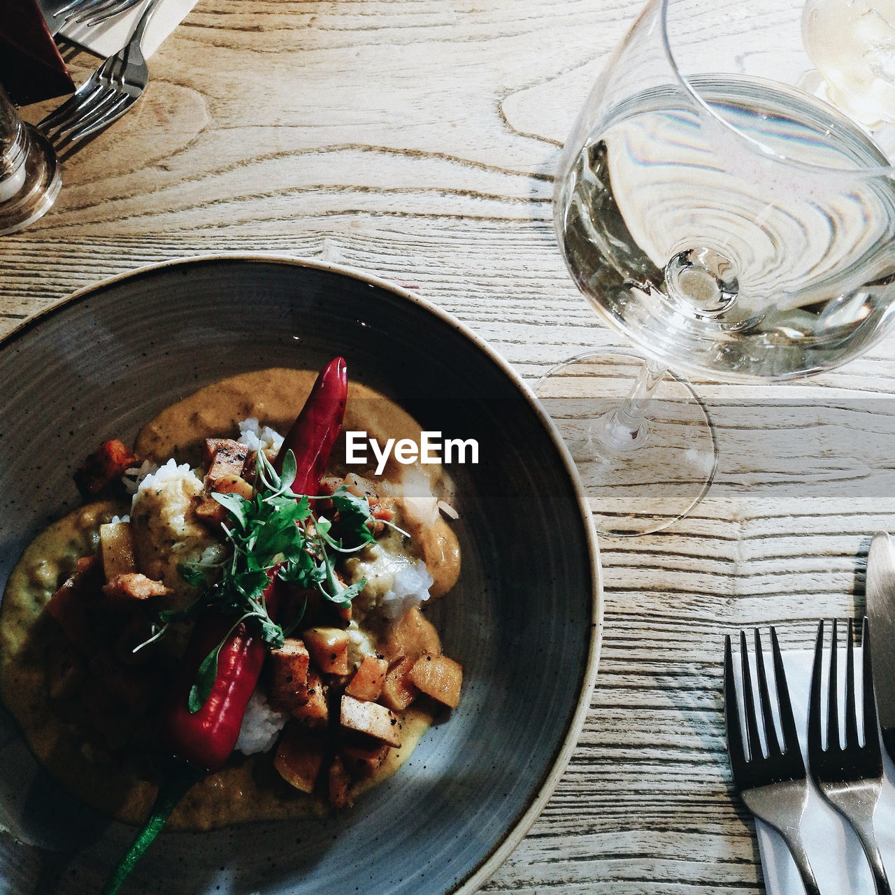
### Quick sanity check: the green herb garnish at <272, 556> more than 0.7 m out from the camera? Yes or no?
no

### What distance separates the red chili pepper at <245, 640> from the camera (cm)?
The red chili pepper at <245, 640> sits about 40.5 cm away.

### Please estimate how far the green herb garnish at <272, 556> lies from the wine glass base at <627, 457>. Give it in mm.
They're about 153 mm apart.

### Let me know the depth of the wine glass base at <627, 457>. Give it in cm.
The wine glass base at <627, 457> sits about 47.4 cm away.

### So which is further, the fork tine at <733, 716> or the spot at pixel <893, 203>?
That's the fork tine at <733, 716>.

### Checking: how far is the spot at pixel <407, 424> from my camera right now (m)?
It's 0.451 m away.

